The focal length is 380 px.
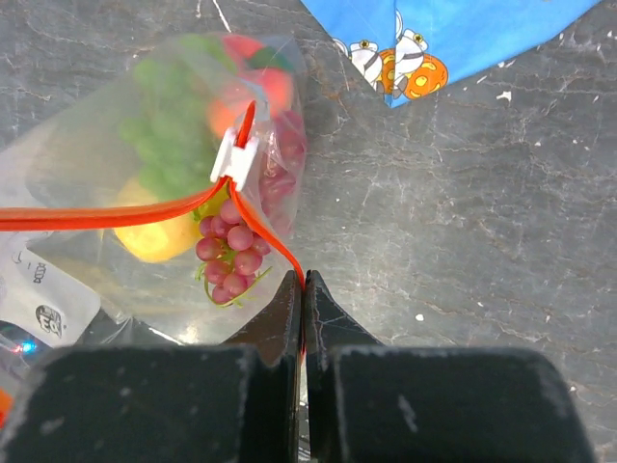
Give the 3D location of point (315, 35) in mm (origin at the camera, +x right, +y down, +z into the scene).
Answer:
(6, -158, 299)

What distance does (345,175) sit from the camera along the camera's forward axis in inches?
12.89

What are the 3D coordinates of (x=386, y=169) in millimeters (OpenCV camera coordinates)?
(66, -54, 320)

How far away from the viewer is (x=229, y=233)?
0.843 ft

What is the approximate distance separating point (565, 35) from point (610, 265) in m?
0.188

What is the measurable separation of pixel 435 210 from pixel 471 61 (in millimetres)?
118

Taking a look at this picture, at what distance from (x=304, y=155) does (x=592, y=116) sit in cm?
22.4

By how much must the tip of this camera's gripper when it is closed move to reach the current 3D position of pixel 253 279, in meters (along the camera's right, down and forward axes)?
(-0.039, 0.017, 0.128)

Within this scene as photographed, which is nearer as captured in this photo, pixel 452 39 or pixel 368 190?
pixel 452 39

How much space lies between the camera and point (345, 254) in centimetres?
34.9

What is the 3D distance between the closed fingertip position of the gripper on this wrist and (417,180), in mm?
203

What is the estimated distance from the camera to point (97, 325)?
41.9 cm

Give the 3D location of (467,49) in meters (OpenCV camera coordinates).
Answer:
(0.116, -0.133, 0.272)

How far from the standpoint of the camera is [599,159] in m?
0.291

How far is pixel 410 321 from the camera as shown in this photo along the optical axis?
0.358 m

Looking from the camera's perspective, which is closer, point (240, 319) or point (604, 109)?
point (604, 109)

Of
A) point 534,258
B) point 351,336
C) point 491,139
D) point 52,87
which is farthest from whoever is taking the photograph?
point 52,87

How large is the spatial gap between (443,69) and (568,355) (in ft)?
0.912

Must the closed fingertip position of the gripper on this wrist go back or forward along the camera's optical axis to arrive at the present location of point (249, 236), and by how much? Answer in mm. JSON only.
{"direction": "forward", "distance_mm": 108}

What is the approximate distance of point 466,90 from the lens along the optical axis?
0.959 feet

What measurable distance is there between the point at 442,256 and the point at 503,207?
0.212ft

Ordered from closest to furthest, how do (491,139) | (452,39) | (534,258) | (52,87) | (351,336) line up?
(351,336), (452,39), (491,139), (534,258), (52,87)

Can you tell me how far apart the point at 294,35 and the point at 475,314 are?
0.952 ft

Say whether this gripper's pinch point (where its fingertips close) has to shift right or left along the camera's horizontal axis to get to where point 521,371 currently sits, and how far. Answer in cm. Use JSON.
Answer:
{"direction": "right", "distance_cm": 2.1}

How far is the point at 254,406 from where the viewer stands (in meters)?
0.040

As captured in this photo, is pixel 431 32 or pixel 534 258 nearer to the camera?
pixel 431 32

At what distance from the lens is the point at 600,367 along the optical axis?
13.34 inches
